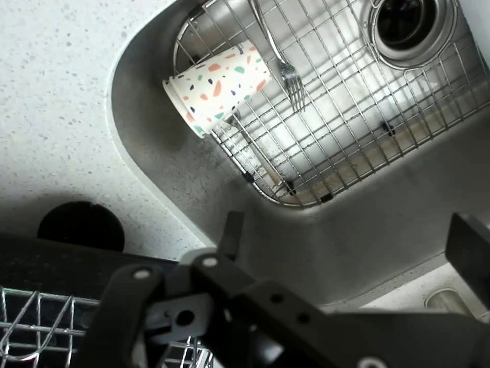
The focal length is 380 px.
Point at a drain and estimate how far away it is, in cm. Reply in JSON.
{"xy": [410, 23], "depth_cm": 56.5}
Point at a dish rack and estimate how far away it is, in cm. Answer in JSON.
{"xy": [15, 328], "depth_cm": 28.8}
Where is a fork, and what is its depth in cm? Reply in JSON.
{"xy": [292, 82], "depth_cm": 54.5}
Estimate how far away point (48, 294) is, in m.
0.30
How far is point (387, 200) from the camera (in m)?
0.59
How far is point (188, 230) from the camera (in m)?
0.39
